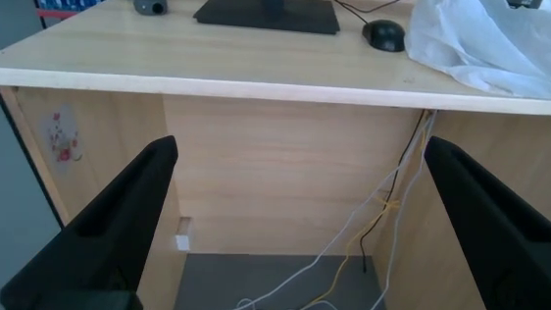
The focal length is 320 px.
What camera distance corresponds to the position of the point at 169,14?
517 millimetres

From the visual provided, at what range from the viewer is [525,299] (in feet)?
0.248

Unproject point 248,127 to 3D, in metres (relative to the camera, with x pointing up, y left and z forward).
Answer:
(0.076, 0.076, 0.895)

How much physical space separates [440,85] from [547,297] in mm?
336

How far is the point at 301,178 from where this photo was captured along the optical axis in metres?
1.018

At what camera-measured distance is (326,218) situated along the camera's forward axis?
3.712ft

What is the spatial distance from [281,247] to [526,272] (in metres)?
1.201

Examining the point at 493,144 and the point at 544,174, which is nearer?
the point at 544,174

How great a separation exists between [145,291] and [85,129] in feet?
1.671

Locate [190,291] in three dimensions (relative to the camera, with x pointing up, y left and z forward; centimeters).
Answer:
(-47.7, 29.6, 111.0)

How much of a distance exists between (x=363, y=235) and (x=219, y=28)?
95.1 centimetres

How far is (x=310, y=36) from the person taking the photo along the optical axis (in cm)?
47.7

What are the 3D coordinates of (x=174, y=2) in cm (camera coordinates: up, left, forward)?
(27.1, 18.1, 57.4)

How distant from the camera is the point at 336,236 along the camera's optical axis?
1.190m

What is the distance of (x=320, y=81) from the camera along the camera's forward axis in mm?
343

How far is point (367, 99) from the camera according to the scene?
1.112 feet

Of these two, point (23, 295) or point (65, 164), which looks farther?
point (65, 164)

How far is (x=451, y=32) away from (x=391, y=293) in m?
0.953

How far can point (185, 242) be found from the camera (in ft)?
3.628

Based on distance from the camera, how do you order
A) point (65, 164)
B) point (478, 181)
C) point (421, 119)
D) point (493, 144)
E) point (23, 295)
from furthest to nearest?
point (421, 119) → point (493, 144) → point (65, 164) → point (478, 181) → point (23, 295)

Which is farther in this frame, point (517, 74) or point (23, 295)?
point (517, 74)

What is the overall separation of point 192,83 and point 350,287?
41.61 inches

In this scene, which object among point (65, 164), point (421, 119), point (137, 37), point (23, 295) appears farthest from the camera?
point (421, 119)
